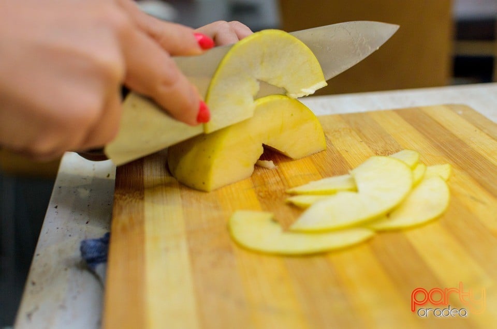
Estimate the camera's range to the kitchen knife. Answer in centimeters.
35.0 cm
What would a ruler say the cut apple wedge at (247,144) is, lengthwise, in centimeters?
8.2 cm
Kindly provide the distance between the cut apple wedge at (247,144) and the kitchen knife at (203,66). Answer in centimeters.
4.9 cm
